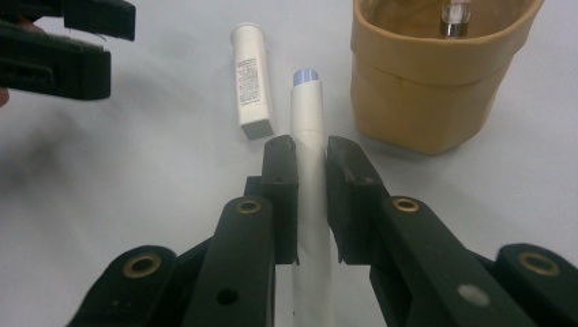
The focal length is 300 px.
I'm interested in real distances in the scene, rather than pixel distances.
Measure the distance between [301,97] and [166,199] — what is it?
124 mm

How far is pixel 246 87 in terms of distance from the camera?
188mm

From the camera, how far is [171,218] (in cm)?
17.5

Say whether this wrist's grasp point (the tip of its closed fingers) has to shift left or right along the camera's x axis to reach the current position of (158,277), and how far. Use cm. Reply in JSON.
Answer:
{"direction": "left", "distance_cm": 3.2}

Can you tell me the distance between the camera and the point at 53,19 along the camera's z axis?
13.03 inches

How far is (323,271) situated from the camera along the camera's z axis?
0.08 metres

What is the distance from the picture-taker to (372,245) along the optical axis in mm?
76

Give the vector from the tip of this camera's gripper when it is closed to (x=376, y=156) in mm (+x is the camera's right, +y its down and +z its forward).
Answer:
(41, -11, 56)

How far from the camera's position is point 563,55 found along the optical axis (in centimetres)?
17.7

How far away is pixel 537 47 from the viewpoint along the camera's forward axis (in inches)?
7.26

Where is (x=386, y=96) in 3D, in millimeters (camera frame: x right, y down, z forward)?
(44, -30, 131)

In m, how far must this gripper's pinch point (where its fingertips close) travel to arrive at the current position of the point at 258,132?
0.08

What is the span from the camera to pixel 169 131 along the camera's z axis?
21.1 cm

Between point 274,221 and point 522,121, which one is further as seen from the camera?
point 522,121

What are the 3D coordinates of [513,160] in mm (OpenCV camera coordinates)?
(116, -2, 152)

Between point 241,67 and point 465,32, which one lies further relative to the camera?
point 241,67

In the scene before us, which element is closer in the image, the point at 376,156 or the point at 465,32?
the point at 465,32

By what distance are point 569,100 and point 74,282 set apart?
0.965ft

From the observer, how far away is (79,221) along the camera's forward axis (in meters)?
0.19

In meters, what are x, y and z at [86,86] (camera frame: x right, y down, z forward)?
(-0.086, -0.033, 0.126)

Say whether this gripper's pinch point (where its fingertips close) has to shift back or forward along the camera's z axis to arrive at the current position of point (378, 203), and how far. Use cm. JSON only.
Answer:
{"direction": "back", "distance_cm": 3.8}

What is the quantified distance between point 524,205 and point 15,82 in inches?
9.04

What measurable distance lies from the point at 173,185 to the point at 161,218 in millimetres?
22

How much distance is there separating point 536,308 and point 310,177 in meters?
0.06

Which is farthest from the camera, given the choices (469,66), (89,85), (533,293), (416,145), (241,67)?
(241,67)

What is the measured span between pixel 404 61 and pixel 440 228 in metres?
0.07

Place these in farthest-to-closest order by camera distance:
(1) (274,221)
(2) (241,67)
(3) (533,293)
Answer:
(2) (241,67), (1) (274,221), (3) (533,293)
